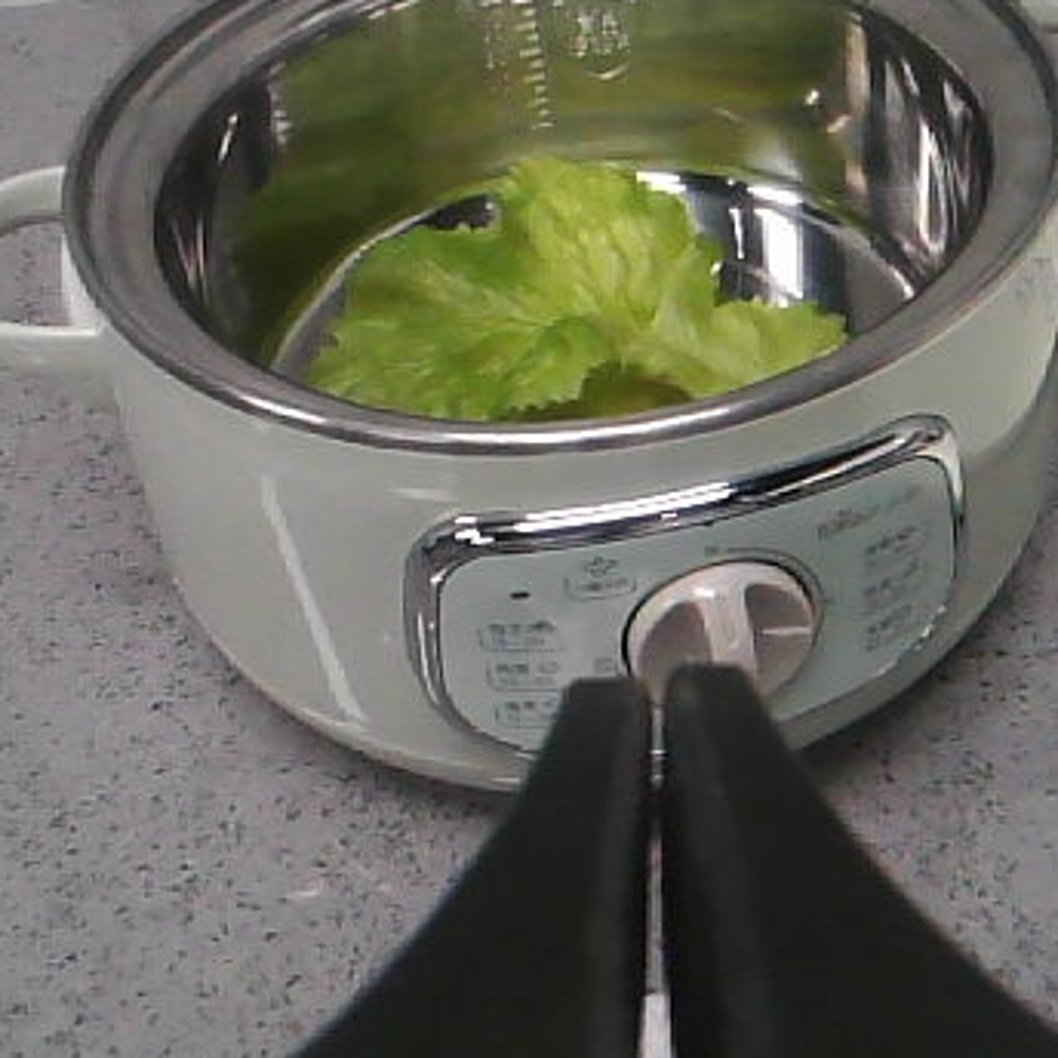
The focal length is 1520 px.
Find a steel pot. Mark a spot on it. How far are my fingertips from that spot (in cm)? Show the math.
Where the fingertips would meet: at (646, 770), depth ≈ 12.0 cm
Steel pot: at (847, 103), depth ≈ 43.6 cm
Ahead = object depth − fingertip depth = 43.6 − 12.0 = 31.6 cm
Right of the fingertips ≈ 5.8 cm
Down from the fingertips ≈ -11.3 cm
Total distance = √(ahead² + right² + down²) = √(31.6² + 5.8² + (-11.3)²) = 34.1 cm
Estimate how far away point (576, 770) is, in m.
0.097
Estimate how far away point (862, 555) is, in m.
0.310
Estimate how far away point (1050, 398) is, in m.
0.370
